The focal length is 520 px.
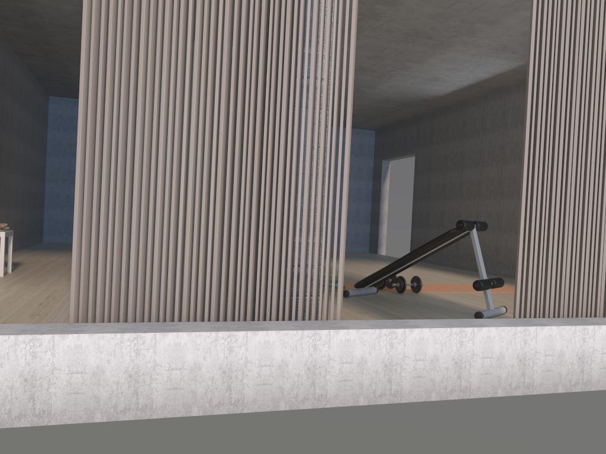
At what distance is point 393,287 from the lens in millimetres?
5474

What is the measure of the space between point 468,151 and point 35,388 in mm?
7793

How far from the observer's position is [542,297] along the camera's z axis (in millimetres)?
2638

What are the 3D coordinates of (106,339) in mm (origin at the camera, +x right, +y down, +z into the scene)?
(-687, 392, 1833)

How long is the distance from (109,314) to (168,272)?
275 millimetres

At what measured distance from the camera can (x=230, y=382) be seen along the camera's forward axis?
77.5 inches

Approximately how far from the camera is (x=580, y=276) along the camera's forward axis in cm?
271

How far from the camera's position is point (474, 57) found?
638cm

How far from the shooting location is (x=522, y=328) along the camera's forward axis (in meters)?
2.36

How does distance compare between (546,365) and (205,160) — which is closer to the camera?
(205,160)

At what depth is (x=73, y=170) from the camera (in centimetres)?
1007

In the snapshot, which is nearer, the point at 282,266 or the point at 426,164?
the point at 282,266

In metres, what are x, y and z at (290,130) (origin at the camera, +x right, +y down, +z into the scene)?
(-0.05, -0.41, 2.22)

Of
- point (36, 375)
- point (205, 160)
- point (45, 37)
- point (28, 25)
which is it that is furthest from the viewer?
point (45, 37)

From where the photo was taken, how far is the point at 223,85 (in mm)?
2132

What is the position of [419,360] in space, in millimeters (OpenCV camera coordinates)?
(488, 560, 2204)

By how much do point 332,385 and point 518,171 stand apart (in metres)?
6.15

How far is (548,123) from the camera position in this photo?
262 cm

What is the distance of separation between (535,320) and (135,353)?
6.05 ft

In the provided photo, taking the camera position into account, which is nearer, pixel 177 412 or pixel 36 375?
pixel 36 375

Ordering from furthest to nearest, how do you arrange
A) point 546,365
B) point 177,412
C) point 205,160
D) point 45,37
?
point 45,37
point 546,365
point 205,160
point 177,412

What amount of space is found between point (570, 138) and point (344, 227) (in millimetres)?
1306

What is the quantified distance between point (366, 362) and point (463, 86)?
21.5 ft
